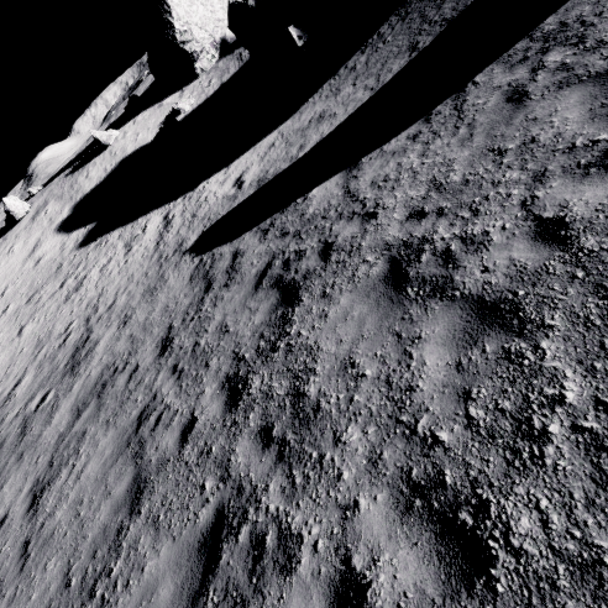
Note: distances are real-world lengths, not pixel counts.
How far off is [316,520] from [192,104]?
109 ft

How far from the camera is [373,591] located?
9.76ft

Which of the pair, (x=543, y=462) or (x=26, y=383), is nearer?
(x=543, y=462)

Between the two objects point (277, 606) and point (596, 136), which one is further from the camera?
point (596, 136)

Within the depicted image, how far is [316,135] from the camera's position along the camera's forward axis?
1426 centimetres

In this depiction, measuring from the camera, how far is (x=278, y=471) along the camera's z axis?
4518 millimetres

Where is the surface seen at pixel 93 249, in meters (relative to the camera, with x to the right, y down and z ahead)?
(-11.81, -3.05, 22.37)

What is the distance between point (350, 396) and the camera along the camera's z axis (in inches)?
181

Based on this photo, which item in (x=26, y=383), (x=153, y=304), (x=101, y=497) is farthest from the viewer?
(x=26, y=383)

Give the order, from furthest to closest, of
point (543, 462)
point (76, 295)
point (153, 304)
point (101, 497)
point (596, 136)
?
point (76, 295)
point (153, 304)
point (101, 497)
point (596, 136)
point (543, 462)

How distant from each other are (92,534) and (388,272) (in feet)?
20.3

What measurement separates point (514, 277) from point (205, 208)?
14767 mm

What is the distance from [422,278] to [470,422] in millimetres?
2262

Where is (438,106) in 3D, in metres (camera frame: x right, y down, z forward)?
(3.02, -4.42, 9.04)

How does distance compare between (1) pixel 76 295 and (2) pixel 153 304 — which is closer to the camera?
(2) pixel 153 304

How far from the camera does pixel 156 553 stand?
16.0 ft

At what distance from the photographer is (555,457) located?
9.18 ft

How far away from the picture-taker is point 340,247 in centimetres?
744

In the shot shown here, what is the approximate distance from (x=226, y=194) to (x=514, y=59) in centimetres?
1126

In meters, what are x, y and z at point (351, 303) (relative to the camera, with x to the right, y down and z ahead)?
(0.71, 0.00, 5.91)

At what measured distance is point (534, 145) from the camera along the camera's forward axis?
558 centimetres

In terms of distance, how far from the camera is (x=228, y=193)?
54.0ft

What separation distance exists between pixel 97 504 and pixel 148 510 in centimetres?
177
